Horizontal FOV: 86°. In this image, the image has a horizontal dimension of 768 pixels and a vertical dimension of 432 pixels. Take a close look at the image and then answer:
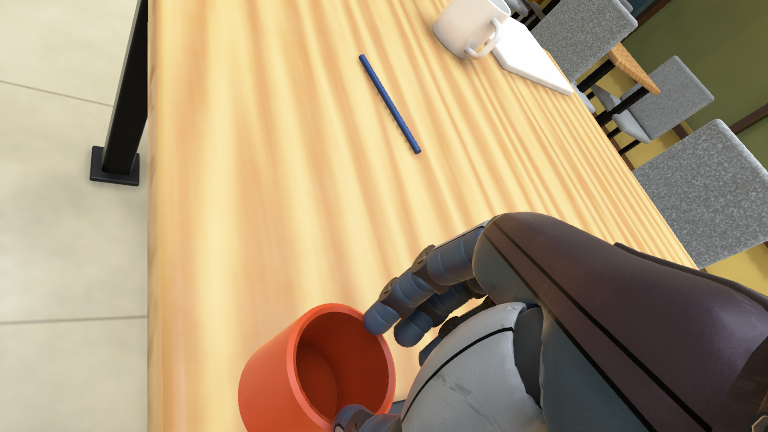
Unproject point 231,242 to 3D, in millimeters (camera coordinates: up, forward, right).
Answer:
(-16, 257, -94)

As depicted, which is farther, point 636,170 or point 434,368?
point 636,170

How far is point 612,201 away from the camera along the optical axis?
0.756m

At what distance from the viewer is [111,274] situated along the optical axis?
0.894m

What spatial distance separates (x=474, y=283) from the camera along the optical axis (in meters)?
0.152

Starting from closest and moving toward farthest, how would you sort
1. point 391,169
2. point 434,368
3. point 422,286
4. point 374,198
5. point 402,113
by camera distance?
point 434,368
point 422,286
point 374,198
point 391,169
point 402,113

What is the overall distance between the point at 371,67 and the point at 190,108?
23.6cm

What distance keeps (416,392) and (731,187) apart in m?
1.856

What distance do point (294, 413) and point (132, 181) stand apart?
1.073 meters

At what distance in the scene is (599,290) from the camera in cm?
6.5

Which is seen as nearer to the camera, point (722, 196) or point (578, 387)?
point (578, 387)

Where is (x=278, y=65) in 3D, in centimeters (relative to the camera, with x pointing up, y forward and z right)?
(14.0, 38.5, -9.8)

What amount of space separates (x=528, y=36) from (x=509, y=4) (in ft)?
7.309

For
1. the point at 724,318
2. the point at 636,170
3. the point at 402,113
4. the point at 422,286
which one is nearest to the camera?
the point at 724,318

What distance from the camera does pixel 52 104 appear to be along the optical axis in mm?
1024

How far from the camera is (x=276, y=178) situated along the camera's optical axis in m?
0.307

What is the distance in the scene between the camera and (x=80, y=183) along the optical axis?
960 millimetres

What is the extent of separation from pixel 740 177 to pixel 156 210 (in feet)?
6.047

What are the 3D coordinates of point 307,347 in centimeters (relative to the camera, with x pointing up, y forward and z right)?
(-6.0, 18.9, -3.5)

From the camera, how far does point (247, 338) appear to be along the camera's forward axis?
0.230 meters

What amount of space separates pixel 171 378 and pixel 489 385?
183 millimetres

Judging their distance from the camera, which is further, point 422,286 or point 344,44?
point 344,44

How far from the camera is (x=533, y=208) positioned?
0.541 meters
